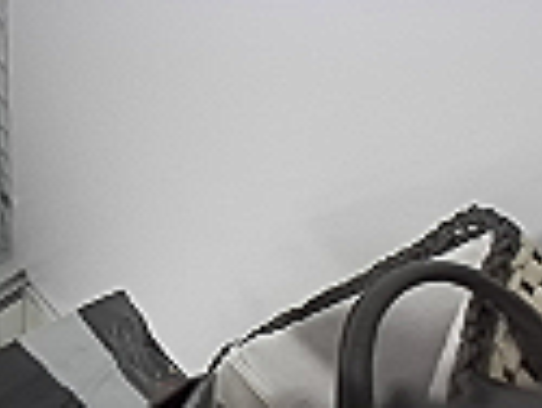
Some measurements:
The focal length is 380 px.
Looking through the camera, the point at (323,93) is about 12.6 in away.
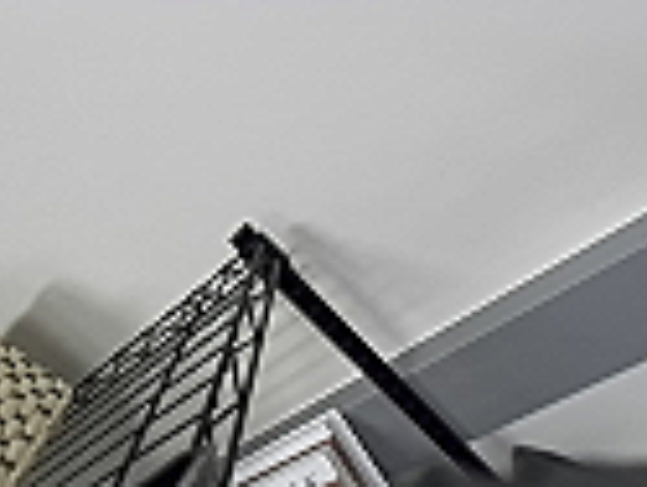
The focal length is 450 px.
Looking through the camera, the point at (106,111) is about 16.4 in away.
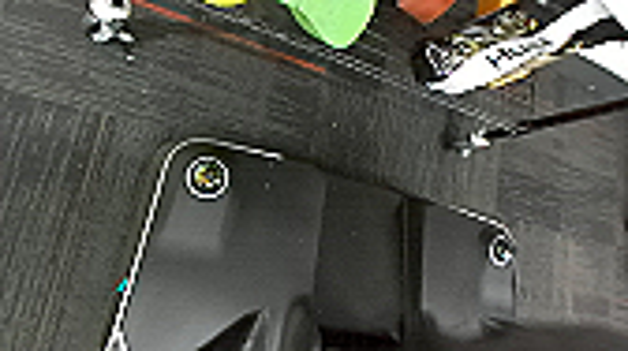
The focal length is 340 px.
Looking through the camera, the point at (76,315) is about 22.9 in away.
